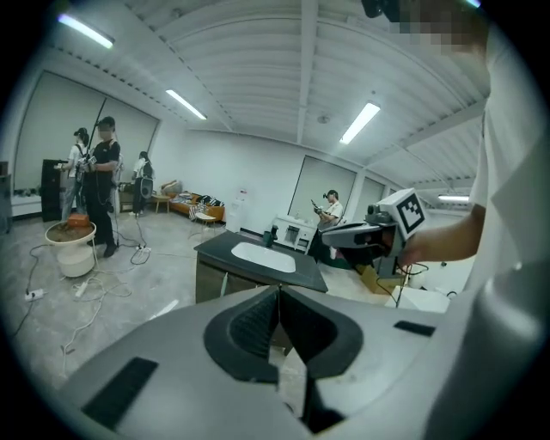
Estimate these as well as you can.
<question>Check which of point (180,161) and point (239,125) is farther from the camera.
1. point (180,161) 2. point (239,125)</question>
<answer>1</answer>
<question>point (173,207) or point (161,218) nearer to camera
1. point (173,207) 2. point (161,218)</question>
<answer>2</answer>
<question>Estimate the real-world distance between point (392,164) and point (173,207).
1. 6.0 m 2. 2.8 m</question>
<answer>1</answer>
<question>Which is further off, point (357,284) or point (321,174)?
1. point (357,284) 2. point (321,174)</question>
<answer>2</answer>
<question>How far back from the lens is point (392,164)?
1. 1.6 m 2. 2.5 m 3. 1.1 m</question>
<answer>2</answer>
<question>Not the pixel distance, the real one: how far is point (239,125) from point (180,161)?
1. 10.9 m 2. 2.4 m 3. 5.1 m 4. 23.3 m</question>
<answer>2</answer>
